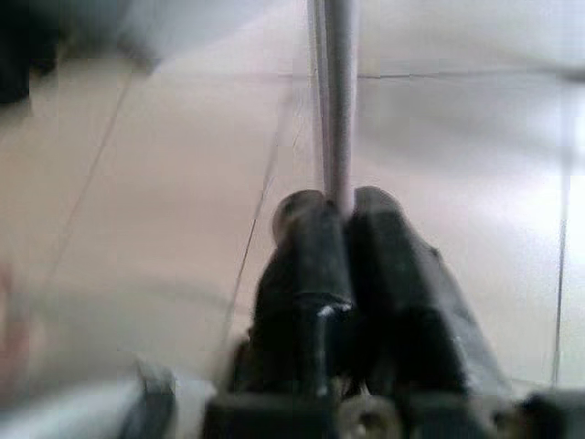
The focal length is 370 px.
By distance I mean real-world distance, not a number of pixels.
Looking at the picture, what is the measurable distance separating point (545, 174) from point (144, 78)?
3.047 feet

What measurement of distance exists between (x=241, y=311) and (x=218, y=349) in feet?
0.276

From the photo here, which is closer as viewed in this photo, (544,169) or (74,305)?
(544,169)

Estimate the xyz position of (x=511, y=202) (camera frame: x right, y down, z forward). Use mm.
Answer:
(355, -18, 600)

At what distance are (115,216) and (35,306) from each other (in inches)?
11.23

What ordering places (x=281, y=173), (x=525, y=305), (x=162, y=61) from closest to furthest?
(x=525, y=305), (x=281, y=173), (x=162, y=61)

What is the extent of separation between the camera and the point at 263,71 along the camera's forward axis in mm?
837

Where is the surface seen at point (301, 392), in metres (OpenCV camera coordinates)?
(0.001, 0.030, 0.061)

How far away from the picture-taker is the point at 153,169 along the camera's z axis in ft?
2.794

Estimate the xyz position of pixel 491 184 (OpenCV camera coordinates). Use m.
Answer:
(0.331, -0.050, 0.616)

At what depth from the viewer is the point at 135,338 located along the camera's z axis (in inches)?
30.41

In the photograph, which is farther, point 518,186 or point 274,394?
point 518,186

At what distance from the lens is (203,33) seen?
0.940 m

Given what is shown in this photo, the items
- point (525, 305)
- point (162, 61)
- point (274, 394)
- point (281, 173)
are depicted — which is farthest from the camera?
point (162, 61)

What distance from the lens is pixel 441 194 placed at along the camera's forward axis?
2.074ft

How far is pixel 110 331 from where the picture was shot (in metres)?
0.791

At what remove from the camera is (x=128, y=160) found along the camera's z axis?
2.914 feet

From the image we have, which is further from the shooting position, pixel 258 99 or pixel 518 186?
pixel 258 99

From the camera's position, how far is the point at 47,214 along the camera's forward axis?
0.933 metres

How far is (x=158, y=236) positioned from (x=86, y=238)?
0.662ft

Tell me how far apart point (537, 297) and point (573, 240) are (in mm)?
107

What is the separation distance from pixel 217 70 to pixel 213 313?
22.07 inches

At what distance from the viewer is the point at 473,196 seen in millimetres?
618
